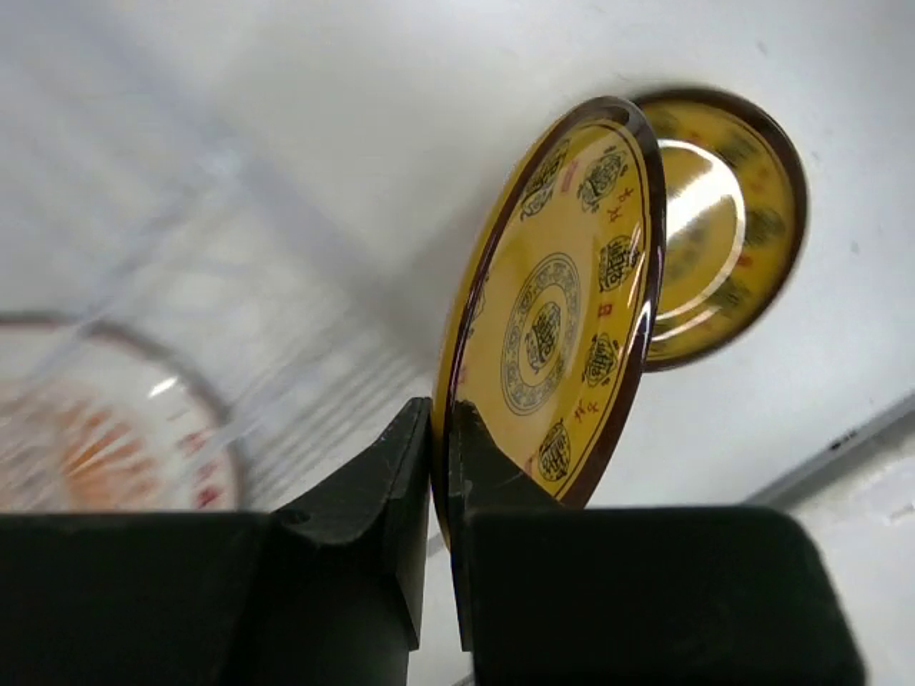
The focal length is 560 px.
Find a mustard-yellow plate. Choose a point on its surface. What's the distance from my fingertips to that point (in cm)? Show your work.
Where the fingertips would meet: at (439, 412), depth ≈ 14.9 cm
Mustard-yellow plate: at (732, 165), depth ≈ 27.8 cm
Forward = object depth - fingertip depth = 27.8 - 14.9 = 12.9 cm
Right of the fingertips ≈ 14.2 cm
Down from the fingertips ≈ -11.0 cm
Total distance = √(forward² + right² + down²) = √(12.9² + 14.2² + (-11.0)²) = 22.1 cm
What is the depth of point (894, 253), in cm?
30.8
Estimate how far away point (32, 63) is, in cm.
25.2
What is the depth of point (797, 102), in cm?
27.0
